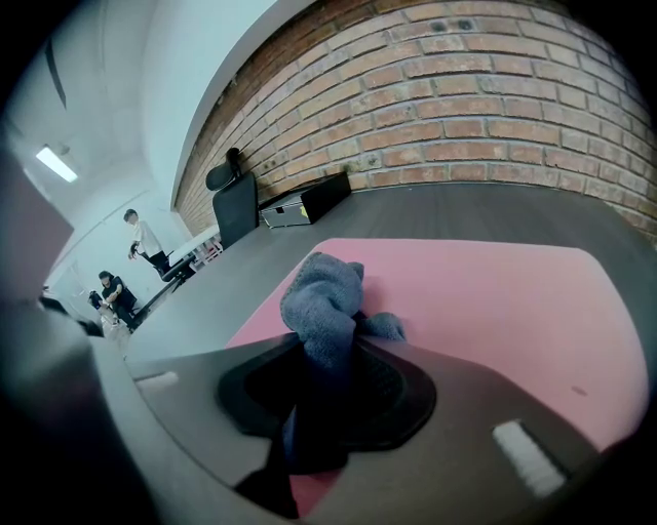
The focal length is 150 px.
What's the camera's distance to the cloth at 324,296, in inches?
4.0 inches
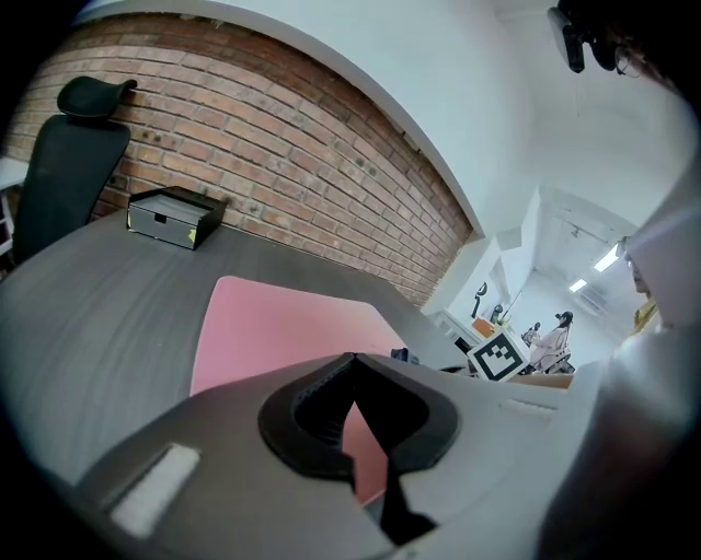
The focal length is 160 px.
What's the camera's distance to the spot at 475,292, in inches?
55.2 inches
